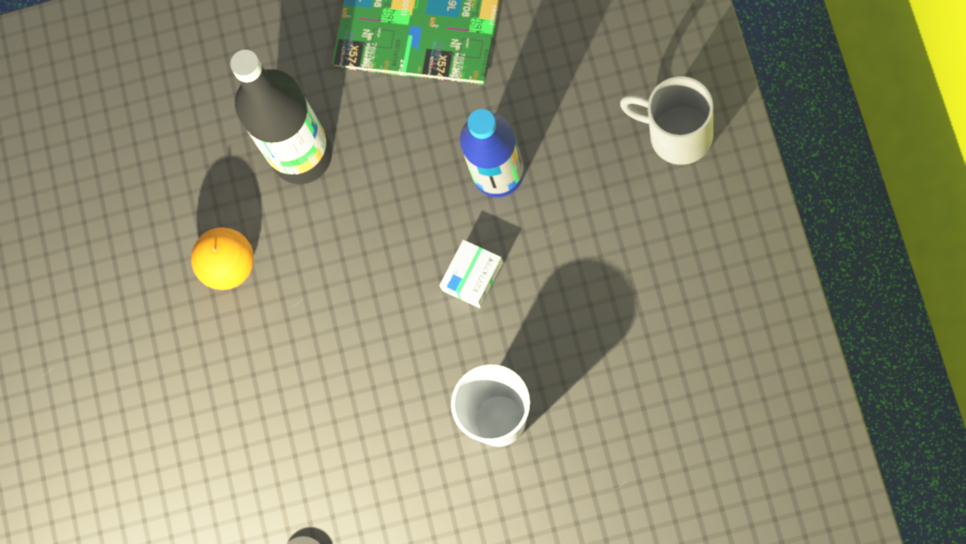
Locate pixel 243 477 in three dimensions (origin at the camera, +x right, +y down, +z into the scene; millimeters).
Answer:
(-278, 239, 2289)

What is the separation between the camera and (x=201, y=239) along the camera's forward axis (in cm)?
231.1

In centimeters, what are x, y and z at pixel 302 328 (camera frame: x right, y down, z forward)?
(-21.4, 6.6, 232.9)

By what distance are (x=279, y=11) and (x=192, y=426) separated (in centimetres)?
52.7

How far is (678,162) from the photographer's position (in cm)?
232.4

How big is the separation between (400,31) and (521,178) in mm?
243

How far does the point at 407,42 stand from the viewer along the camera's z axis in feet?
7.872

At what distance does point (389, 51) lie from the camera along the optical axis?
7.871 ft

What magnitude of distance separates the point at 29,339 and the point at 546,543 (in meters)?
0.671

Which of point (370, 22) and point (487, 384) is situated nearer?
point (487, 384)

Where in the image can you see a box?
(472, 273)

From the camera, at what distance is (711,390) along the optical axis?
7.392 ft

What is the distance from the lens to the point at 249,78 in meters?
2.105

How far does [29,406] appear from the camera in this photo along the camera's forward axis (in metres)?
2.342

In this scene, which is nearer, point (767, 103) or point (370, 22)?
point (370, 22)

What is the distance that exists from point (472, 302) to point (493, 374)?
125mm

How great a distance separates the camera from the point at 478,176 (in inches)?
89.83

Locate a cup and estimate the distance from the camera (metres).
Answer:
(491,405), 2.274 metres

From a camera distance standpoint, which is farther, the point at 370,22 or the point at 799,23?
the point at 799,23
